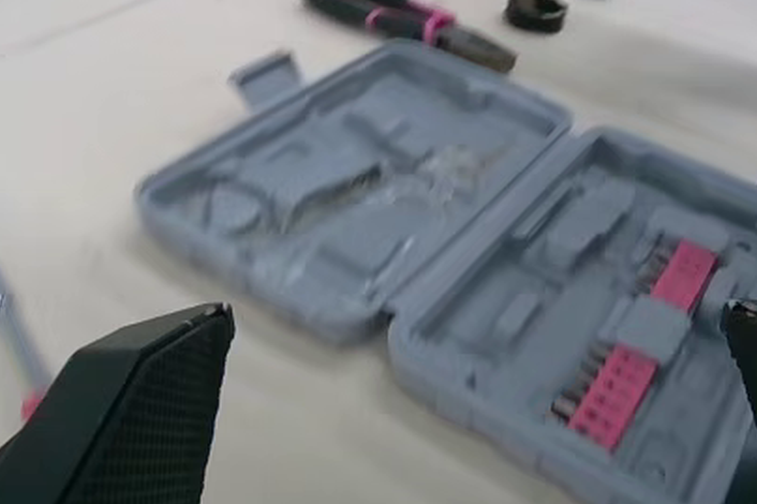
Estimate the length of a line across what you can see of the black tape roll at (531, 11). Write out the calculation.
True size ≈ 4.0 cm
Edges: (507, 9), (564, 16)
Size in the image = √((564 − 507)² + (16 − 9)²) = 57 px
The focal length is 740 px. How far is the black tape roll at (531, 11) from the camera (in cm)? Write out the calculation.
Depth = focal length × true size / size in the image = 740 × 4.0 / 57 = 51.9 cm
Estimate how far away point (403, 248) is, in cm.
31.1
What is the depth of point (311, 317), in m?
0.27
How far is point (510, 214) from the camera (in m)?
0.32
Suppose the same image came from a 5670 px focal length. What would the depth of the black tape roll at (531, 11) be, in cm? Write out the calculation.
Depth = focal length × true size / size in the image = 5670 × 4.0 / 57 = 397.9 cm
